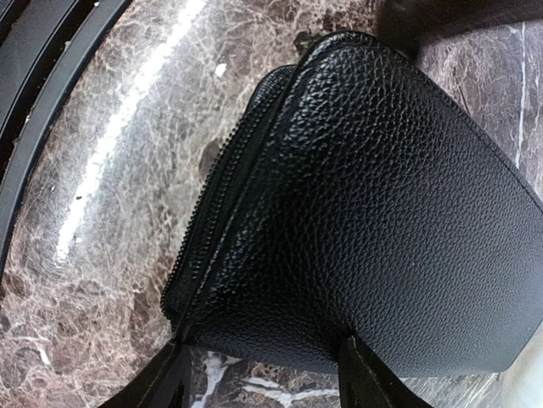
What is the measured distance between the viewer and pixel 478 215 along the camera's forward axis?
8.5 centimetres

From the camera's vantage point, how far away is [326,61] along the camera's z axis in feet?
0.211

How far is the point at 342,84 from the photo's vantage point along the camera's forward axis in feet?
0.217

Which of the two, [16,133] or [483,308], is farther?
[483,308]

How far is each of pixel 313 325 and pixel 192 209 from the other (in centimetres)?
5.4

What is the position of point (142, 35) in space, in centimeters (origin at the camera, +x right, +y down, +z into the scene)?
(-4.1, -5.7, 8.0)

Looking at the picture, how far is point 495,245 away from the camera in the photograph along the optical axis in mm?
92

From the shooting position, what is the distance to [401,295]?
88 millimetres

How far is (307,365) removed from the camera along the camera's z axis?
0.297 feet

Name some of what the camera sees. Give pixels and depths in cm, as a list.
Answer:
- black case (382, 212): 7.8 cm

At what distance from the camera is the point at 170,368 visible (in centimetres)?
7.3

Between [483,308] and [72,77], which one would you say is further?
[483,308]

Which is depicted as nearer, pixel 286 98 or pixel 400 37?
pixel 286 98

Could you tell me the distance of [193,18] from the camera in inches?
3.29

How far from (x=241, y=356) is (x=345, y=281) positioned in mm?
42

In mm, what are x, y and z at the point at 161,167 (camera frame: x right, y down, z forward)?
(-33, -12, 89)

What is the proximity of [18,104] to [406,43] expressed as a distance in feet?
0.468

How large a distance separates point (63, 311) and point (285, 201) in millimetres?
92
